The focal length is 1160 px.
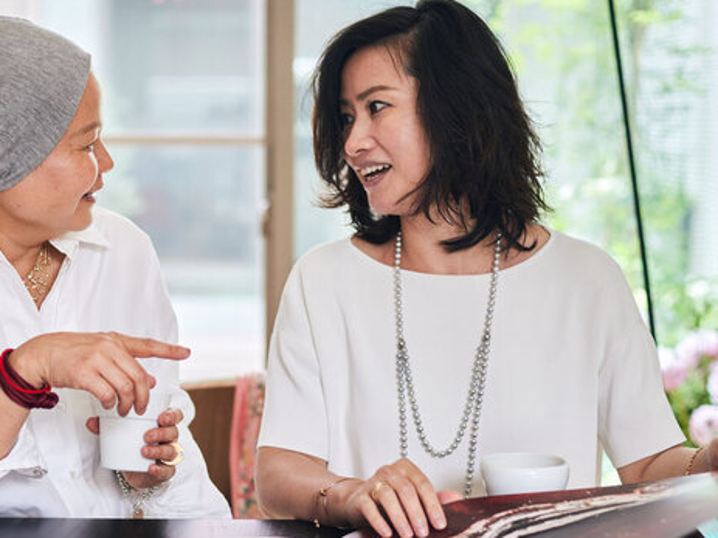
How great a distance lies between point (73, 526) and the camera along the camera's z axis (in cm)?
114

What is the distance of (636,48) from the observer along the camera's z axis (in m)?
3.29

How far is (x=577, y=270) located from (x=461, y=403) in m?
0.25

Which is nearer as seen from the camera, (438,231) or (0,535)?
(0,535)

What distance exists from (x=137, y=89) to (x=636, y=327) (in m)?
1.98

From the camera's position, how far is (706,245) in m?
3.34

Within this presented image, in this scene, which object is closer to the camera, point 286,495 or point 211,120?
point 286,495

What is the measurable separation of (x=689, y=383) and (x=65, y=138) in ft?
6.07

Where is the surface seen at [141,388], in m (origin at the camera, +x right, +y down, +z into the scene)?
(-0.22, 0.12, 1.18)

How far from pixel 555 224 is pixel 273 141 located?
2.69 feet

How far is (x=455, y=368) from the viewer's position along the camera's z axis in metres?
1.58

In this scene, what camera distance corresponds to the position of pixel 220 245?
325cm

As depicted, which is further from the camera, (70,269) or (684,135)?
(684,135)

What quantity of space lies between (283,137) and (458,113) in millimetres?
1649

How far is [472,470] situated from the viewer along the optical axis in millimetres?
1559

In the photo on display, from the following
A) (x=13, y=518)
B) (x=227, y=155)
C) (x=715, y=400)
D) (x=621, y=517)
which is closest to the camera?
(x=621, y=517)

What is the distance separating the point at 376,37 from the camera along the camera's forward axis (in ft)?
5.37

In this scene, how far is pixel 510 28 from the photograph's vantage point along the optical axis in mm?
3263

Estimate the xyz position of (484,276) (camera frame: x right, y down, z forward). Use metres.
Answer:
(0.17, 0.01, 1.62)

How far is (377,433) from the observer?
1576 mm

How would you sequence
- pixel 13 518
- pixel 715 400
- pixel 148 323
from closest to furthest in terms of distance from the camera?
pixel 13 518 → pixel 148 323 → pixel 715 400

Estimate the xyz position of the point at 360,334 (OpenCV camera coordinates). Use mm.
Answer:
(2, 90, 1606)

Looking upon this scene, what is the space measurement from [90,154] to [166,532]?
608mm
